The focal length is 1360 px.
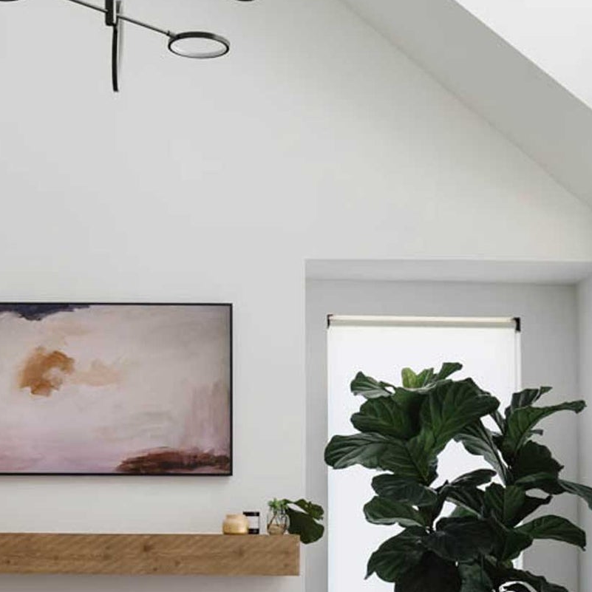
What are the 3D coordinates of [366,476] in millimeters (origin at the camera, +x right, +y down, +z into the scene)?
(329, 837, 6341)

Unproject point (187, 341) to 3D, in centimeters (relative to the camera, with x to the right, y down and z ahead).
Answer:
(-46, 19, 578)

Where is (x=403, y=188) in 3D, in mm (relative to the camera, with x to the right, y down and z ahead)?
(454, -452, 6000)

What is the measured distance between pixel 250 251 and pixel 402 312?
37.0 inches

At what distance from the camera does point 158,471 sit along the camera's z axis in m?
5.69

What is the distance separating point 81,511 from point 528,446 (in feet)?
6.16

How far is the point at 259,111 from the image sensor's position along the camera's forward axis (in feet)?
19.6

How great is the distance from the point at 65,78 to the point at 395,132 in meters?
1.44

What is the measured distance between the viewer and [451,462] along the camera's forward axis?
635 centimetres

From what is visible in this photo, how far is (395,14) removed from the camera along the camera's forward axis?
19.2 feet

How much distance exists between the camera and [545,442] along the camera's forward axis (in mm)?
6443

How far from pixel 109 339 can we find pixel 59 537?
0.88 metres

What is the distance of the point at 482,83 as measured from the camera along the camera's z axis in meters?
5.82

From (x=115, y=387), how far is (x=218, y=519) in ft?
2.33

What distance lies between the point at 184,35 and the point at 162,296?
2.38 metres

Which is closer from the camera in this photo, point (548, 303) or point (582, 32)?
point (582, 32)

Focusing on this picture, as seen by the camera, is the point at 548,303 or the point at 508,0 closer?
the point at 508,0

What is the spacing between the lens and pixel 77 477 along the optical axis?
5652 mm

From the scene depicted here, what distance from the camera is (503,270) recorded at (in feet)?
20.4

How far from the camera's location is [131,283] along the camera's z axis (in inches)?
228
